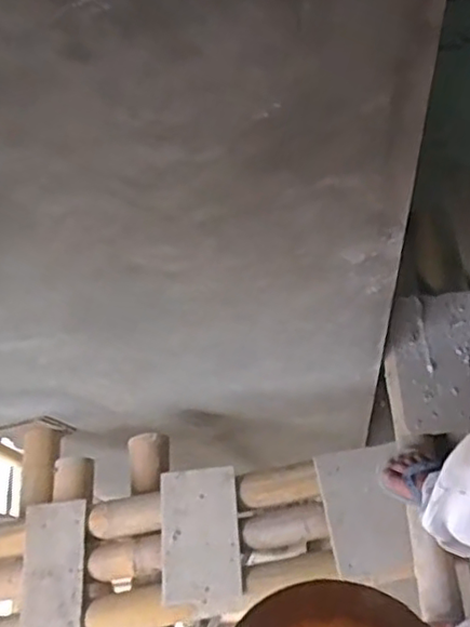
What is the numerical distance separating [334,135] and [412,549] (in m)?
1.02

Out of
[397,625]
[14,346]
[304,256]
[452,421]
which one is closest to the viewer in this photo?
[397,625]

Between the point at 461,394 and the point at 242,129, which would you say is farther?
the point at 461,394

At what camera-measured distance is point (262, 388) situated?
1660 millimetres

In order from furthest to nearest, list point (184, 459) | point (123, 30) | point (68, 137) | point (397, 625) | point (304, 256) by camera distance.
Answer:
point (184, 459) → point (304, 256) → point (68, 137) → point (123, 30) → point (397, 625)

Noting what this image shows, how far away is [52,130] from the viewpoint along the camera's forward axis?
715 mm

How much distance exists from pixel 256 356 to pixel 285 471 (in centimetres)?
26.3

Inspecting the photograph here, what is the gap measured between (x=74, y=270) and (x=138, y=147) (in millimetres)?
339

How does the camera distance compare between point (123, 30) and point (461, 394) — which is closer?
point (123, 30)

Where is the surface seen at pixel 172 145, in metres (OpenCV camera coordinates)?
(-0.074, -0.199, 0.762)

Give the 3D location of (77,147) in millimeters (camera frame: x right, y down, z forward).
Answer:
(-180, -191, 747)

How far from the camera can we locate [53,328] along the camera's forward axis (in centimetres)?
124.3

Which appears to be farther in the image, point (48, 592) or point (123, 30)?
point (48, 592)

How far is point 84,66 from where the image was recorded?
64.2 centimetres

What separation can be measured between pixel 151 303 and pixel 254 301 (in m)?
0.18

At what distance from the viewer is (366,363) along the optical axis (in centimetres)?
155.0

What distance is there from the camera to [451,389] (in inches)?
56.27

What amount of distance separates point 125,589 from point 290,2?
124.6 centimetres

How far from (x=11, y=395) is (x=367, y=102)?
1.12m

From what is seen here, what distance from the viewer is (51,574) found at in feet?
4.67

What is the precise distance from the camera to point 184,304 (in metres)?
1.18

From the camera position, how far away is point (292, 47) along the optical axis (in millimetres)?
632

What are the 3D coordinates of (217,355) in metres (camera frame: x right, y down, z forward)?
(-0.036, 0.088, 1.436)
